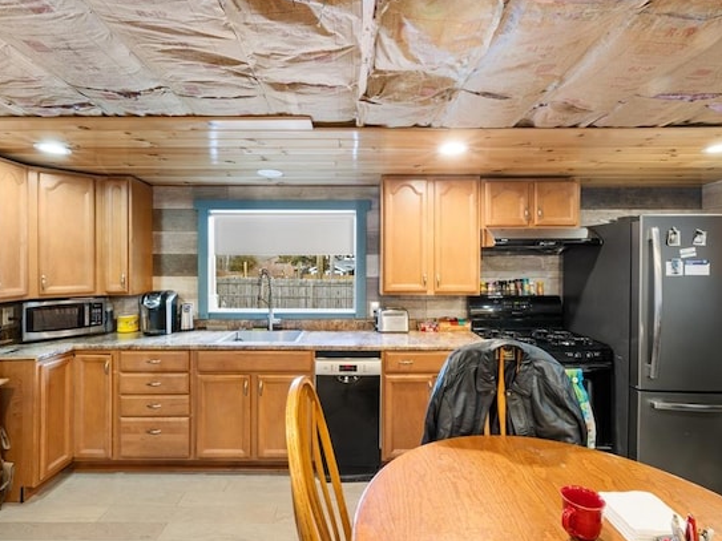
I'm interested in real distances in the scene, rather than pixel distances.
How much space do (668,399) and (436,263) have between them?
1697 mm

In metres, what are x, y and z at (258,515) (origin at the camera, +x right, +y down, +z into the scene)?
(-0.60, 1.44, 2.46)

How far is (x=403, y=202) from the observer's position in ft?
10.8

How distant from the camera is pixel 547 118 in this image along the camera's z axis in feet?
6.69

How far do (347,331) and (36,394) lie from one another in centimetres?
215

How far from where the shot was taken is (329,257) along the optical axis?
147 inches

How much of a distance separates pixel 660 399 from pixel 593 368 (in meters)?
0.39

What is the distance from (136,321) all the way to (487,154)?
9.76 ft

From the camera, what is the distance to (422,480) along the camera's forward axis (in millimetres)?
1323

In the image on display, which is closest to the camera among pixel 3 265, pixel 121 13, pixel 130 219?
pixel 121 13

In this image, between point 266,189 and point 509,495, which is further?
point 266,189

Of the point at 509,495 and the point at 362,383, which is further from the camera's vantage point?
the point at 362,383

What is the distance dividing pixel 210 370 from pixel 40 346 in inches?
44.7

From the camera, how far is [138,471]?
9.72ft

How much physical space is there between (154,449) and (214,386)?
0.60 metres

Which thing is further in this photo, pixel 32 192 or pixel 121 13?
pixel 32 192

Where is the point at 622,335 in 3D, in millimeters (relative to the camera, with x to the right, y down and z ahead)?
(1702, 425, 2791)

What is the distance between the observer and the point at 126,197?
10.6 feet

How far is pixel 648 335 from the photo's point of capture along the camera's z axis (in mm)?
2656

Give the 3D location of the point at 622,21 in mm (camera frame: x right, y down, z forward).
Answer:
(774, -735, 1281)

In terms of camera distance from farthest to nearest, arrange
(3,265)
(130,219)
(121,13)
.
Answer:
1. (130,219)
2. (3,265)
3. (121,13)

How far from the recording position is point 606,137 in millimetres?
2315

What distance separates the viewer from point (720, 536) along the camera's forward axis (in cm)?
105
